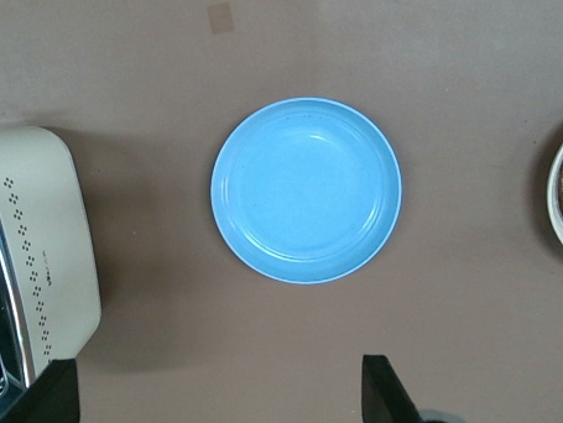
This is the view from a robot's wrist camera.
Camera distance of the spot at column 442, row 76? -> Approximately 19.9 inches.
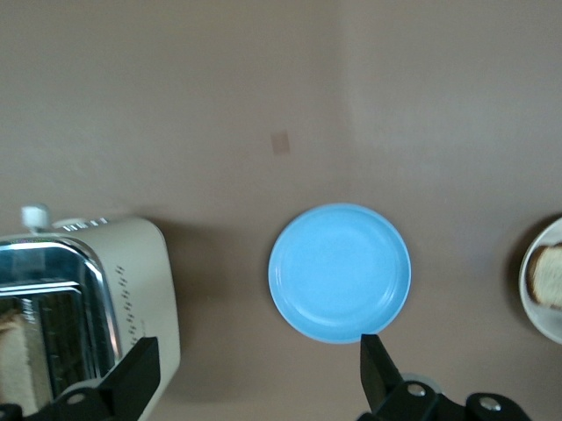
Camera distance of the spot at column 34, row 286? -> Approximately 12.5 inches.
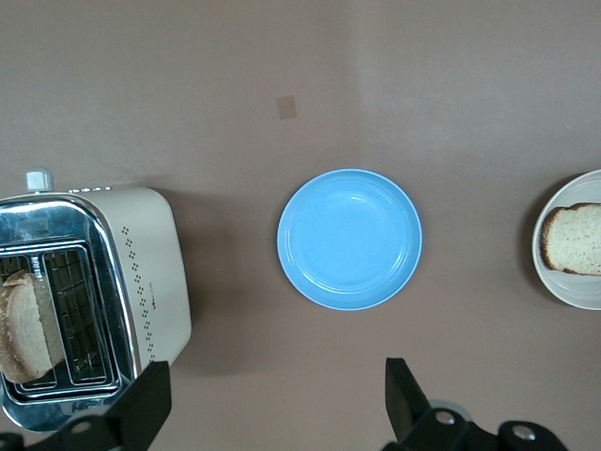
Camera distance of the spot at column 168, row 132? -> Approximately 19.9 inches.
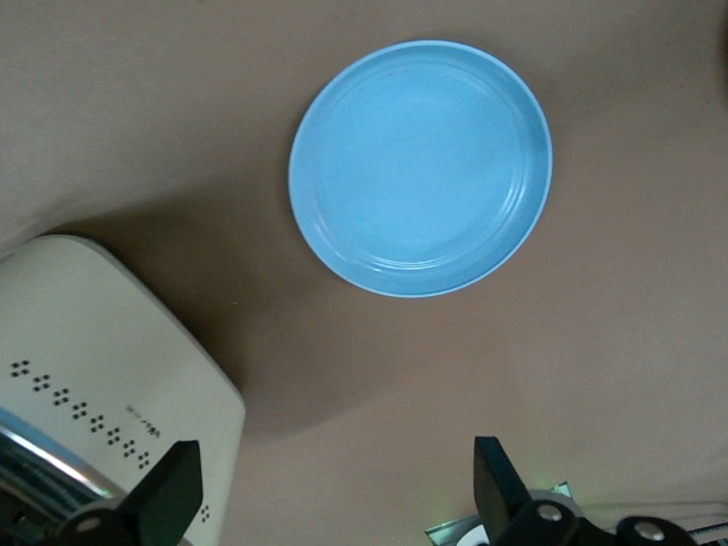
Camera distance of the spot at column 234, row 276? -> Approximately 15.8 inches.
